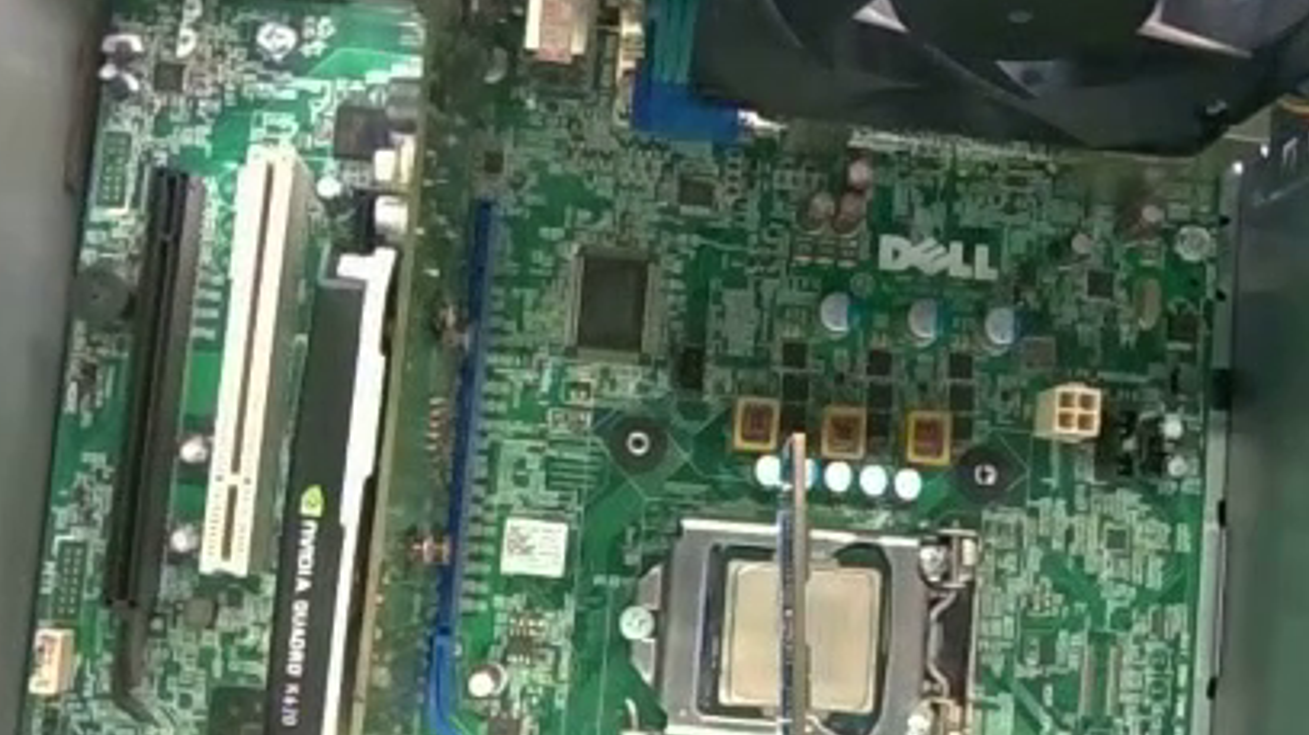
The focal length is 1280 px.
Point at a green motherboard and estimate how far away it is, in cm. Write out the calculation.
Position in the image: (624, 306)
Edges: (49, 520), (1196, 615)
Size in the image = √((1196 - 49)² + (615 - 520)²) = 1151 px
Physical size ≈ 24.3 cm
Depth = focal length · physical size / size in the image = 1280 · 24.3 / 1151 = 27.0 cm
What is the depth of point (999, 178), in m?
0.279
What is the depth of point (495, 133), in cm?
27.2
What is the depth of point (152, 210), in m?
0.256
